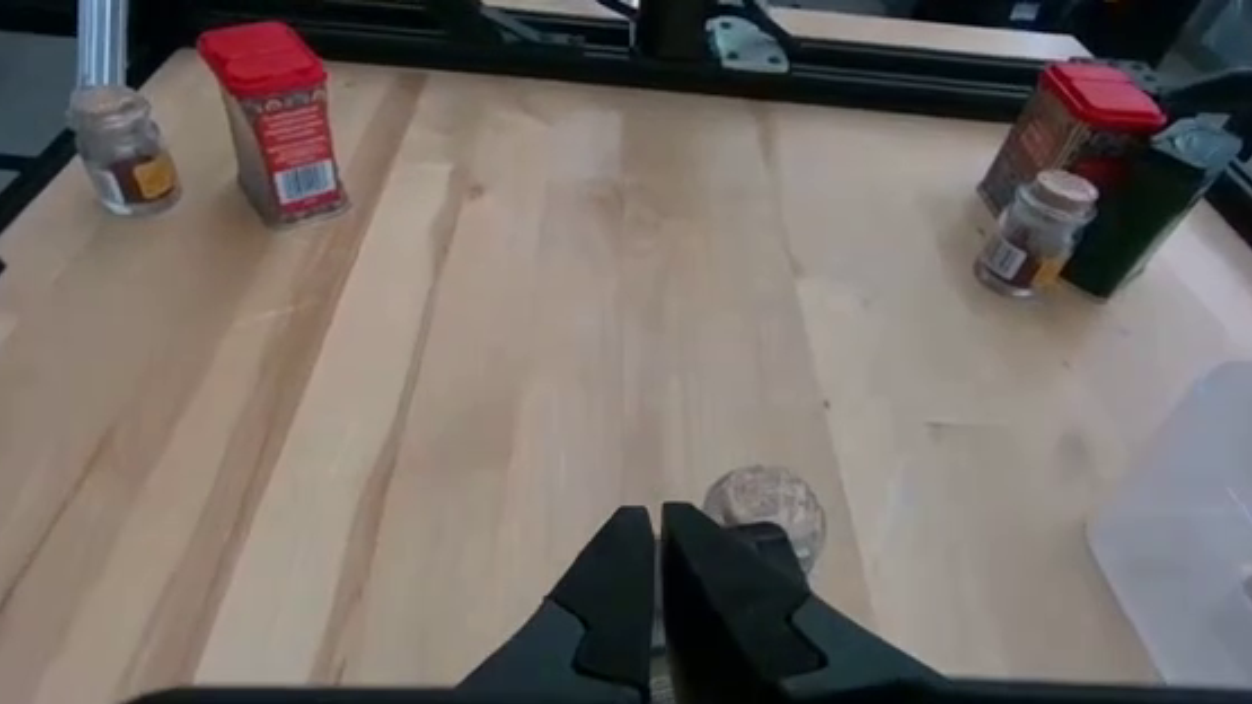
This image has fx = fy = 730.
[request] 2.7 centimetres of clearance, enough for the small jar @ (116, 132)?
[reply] No
